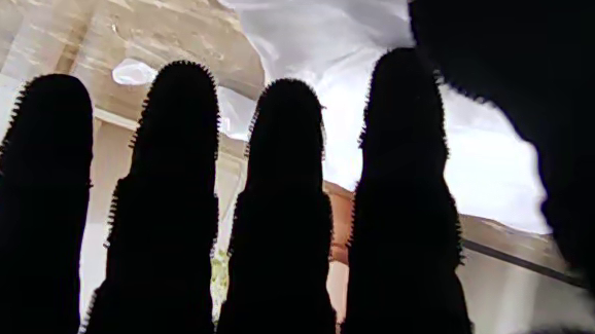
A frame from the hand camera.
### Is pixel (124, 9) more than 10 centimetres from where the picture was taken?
yes

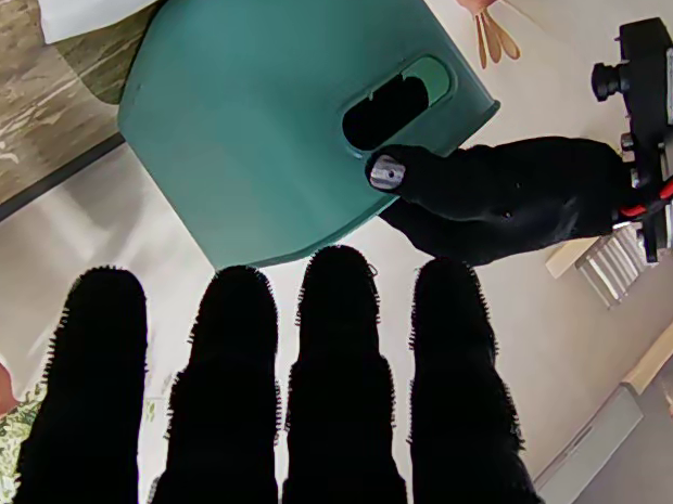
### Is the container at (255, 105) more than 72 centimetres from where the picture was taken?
no

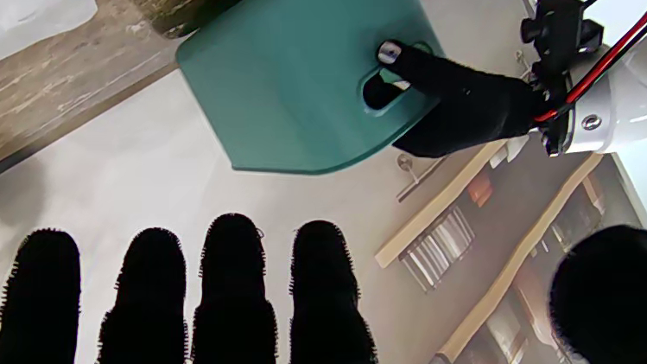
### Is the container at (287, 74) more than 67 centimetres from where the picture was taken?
no

